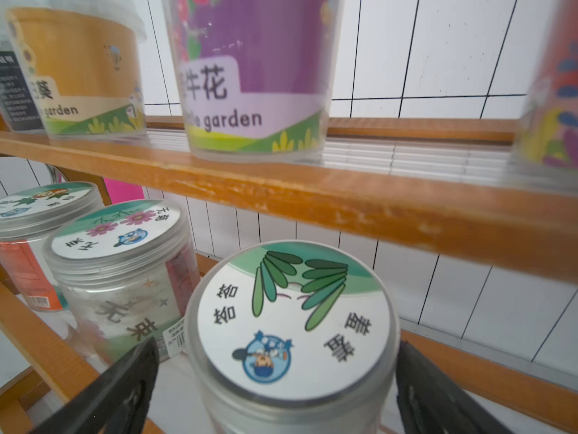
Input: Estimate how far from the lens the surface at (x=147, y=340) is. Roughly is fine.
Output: approximately 9 centimeters
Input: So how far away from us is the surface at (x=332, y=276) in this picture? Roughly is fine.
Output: approximately 11 centimeters
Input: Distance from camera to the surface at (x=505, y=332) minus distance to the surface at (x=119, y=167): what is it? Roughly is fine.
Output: approximately 26 centimeters
